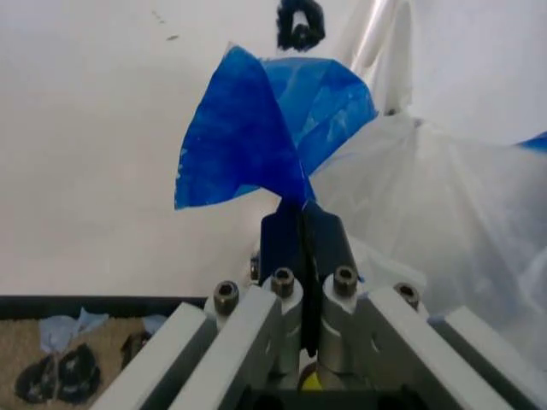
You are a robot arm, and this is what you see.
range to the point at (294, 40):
0.338 m
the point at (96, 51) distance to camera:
0.341 m
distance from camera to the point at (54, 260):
0.469 m
